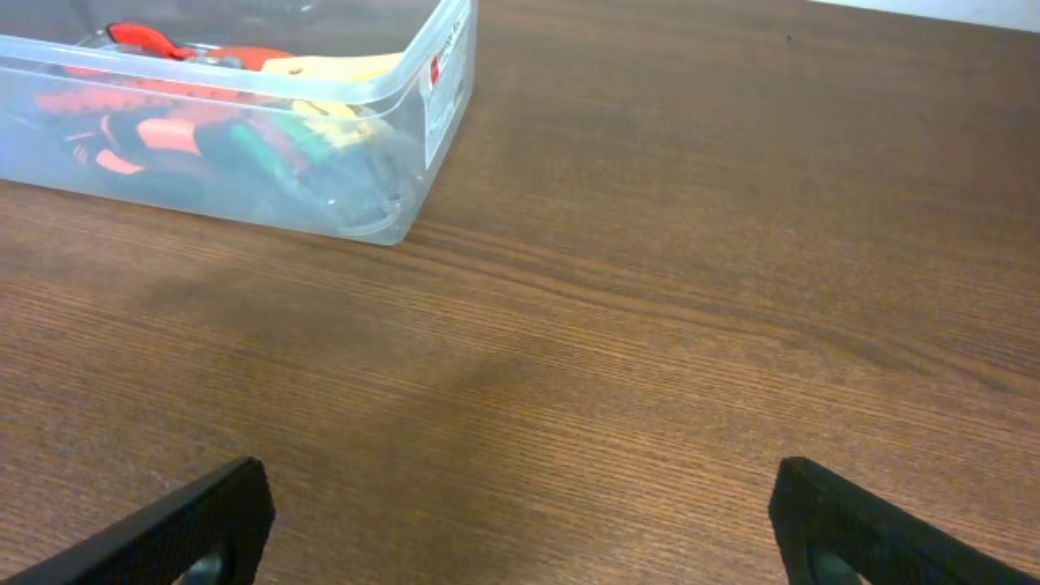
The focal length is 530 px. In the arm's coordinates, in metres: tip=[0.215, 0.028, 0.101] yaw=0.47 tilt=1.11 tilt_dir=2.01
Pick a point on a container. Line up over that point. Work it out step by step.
Container: pixel (301, 148)
Where the gripper would land: below the image
Gap right in the image ≈ -0.089 m
Gap up in the image ≈ 0.155 m
Image right, in the arm's axes = (cos(yaw), sin(yaw)) = (cos(0.47), sin(0.47)) = (0.892, 0.453)
Image up, in the arm's axes = (-sin(yaw), cos(yaw)) = (-0.453, 0.892)
Move = gap right × image right + gap up × image up = -0.089 × (0.892, 0.453) + 0.155 × (-0.453, 0.892) = (-0.150, 0.098) m
Target = tip + move = (0.215, 0.028) + (-0.150, 0.098) = (0.065, 0.126) m
Length of the move = √((-0.150)² + 0.098²) = 0.179 m
Already lined up (within 0.02 m)? 0.179 ≥ 0.02, so no
